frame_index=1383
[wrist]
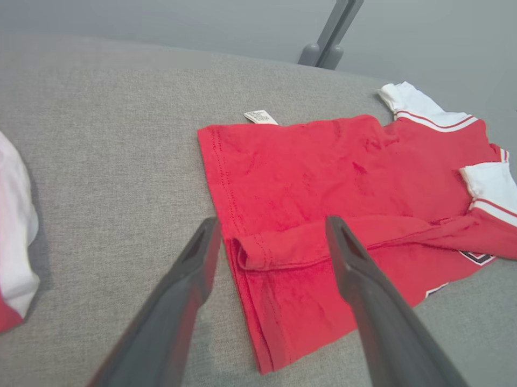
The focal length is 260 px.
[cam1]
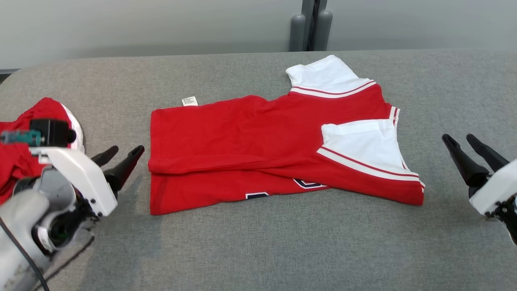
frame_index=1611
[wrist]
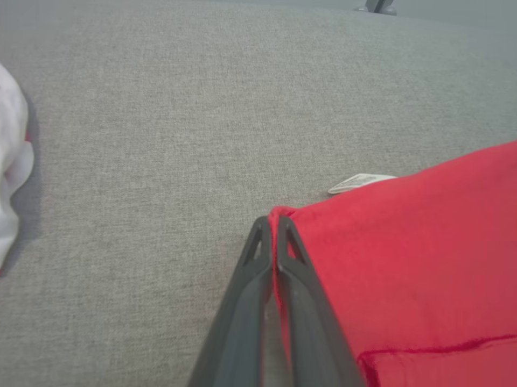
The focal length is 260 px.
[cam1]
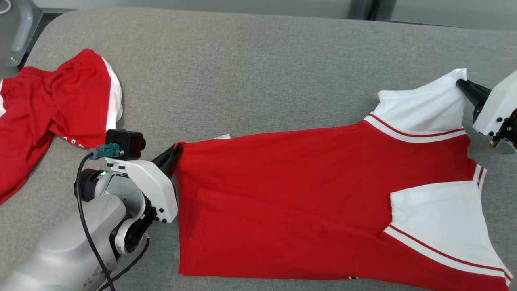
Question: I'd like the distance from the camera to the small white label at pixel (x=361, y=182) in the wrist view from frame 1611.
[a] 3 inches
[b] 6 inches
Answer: b

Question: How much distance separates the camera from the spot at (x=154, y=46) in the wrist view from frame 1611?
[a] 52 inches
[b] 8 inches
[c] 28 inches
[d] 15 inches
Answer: b

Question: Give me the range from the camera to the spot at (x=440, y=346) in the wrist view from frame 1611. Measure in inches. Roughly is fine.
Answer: 4 inches.

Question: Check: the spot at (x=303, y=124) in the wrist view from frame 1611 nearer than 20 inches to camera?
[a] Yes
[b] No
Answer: a

